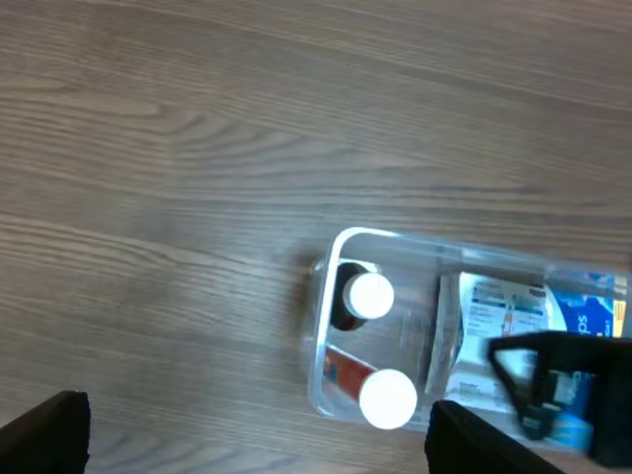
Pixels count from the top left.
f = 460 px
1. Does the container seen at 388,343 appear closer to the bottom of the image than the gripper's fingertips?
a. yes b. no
b
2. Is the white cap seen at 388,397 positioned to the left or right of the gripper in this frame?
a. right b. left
a
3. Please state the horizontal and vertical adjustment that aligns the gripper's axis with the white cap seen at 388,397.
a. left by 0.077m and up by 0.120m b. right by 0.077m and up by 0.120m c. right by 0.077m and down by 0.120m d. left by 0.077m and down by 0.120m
c
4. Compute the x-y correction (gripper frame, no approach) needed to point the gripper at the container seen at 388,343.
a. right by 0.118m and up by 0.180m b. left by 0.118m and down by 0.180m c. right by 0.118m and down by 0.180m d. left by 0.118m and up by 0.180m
c
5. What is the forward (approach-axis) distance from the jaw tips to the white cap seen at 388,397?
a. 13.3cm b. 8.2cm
a
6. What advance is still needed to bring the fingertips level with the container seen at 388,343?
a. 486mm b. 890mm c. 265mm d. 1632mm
c
